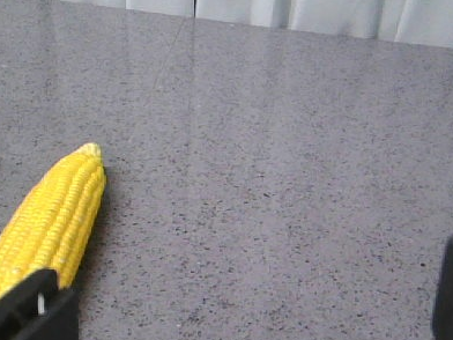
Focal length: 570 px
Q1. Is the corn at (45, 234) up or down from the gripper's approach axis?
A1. down

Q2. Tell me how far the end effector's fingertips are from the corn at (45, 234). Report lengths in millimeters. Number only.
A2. 244

